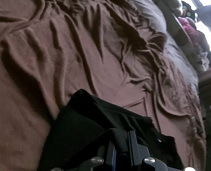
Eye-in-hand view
Question: Estimate the real-world distance between the brown blanket located at (x=39, y=42) and the spot at (x=156, y=86). Round it.
Answer: 42 centimetres

Question: Estimate the real-world distance between the spot at (x=43, y=77) and the black garment located at (x=86, y=122). Round it.
Answer: 12 centimetres

Question: Estimate the real-world distance between the spot at (x=178, y=124) and the spot at (x=165, y=69). Round it.
Answer: 27 centimetres

Question: Estimate the real-world distance between the spot at (x=169, y=4) and the spot at (x=198, y=2). Round it.
Answer: 90 centimetres

